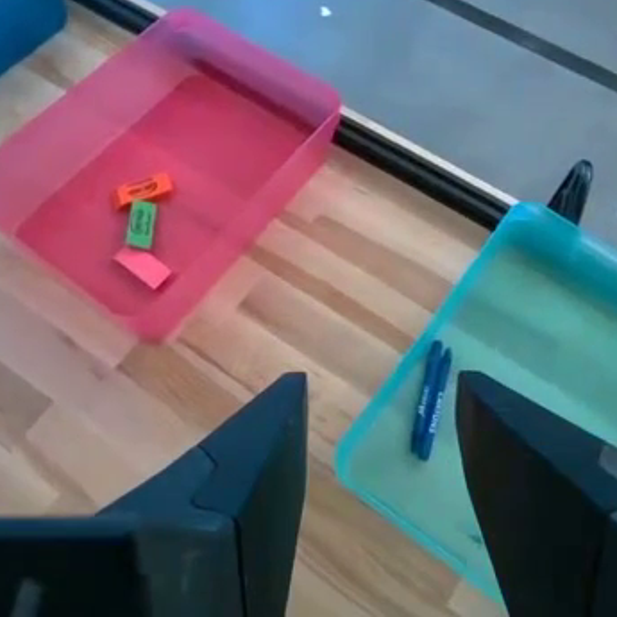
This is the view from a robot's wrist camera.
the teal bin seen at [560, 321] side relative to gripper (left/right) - right
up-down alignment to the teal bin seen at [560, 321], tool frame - 5 inches down
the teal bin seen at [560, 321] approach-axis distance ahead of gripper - 13 inches
